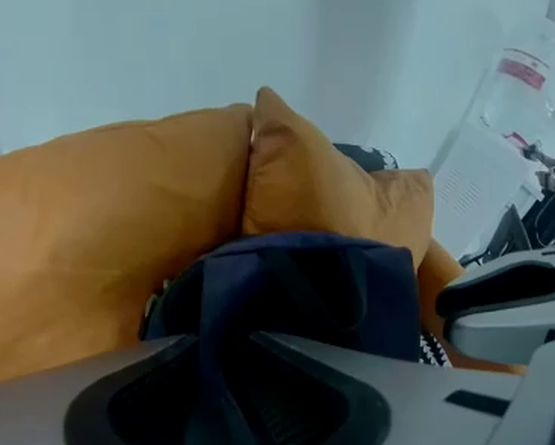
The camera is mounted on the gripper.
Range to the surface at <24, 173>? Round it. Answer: About 9 cm
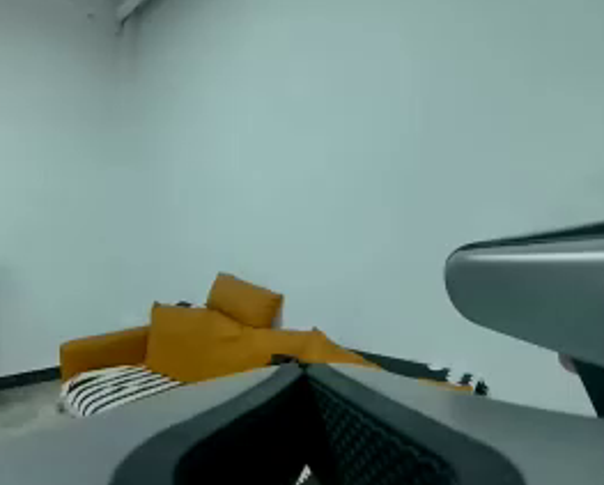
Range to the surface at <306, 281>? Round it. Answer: About 148 cm
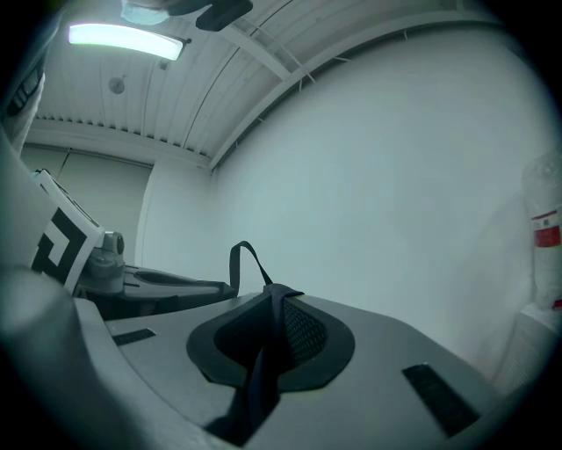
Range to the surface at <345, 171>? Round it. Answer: About 73 cm
